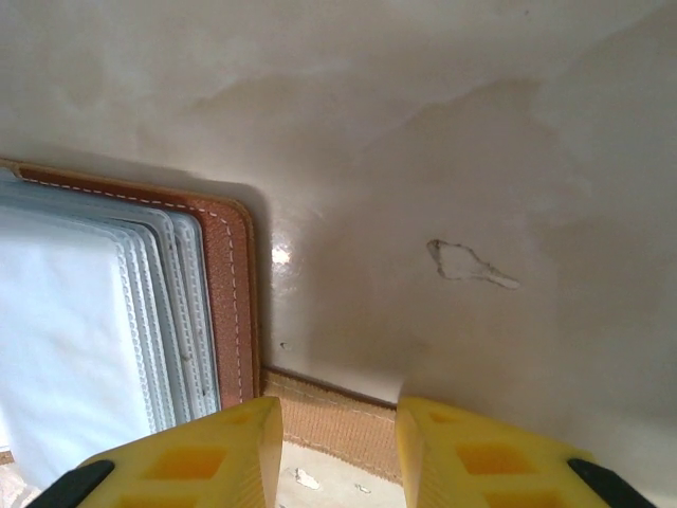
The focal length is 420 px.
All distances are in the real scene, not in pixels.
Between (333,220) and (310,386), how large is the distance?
42 mm

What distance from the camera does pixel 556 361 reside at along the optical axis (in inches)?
3.01

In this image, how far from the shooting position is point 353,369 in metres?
0.092

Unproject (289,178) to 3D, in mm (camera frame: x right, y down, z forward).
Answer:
(-9, -15, 77)

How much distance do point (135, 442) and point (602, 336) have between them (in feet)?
0.268

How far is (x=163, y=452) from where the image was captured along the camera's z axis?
68 mm

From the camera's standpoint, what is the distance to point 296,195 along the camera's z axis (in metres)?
0.078

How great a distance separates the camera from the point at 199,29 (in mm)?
70

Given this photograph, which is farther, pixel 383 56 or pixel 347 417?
pixel 347 417

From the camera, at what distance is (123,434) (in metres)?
0.105

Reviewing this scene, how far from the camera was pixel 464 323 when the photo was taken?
0.079 meters

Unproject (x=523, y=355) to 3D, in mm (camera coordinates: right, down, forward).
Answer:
(35, 18, 78)

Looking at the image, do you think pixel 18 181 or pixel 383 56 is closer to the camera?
pixel 383 56

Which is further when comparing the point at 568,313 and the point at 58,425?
the point at 58,425

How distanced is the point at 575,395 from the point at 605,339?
14 mm

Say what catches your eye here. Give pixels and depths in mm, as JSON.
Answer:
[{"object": "strap", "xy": [339, 418], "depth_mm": 99}]

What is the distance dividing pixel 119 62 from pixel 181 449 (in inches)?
2.79

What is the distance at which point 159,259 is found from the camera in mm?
79
